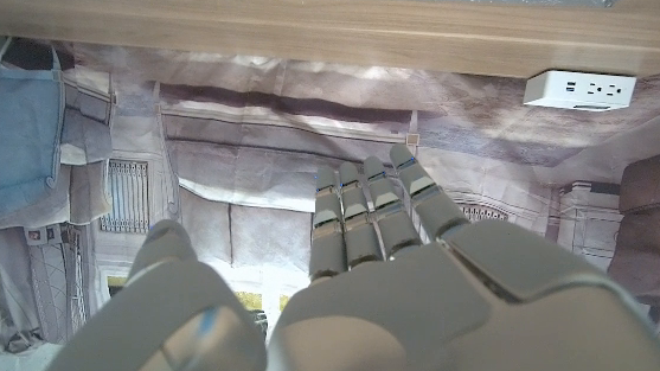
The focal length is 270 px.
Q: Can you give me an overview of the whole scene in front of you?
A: Your grey mechanical hand fills the lower part of the view, with its fingers and thumb pointing away from the camera. Behind it is wrinkled fabric or sheeting printed with building-like details in pale purple and grey tones. A wood-grain surface runs across the top, with a white outlet unit at the right.
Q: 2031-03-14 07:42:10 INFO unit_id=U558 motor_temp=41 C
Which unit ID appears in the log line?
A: U558
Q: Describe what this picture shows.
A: A grey robotic hand is held in front of a printed fabric backdrop, beneath a wood-grain edge with an outlet unit on it.
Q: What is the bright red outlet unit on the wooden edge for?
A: It's white, not red; it has power outlets.
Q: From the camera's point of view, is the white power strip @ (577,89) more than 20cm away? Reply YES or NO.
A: YES
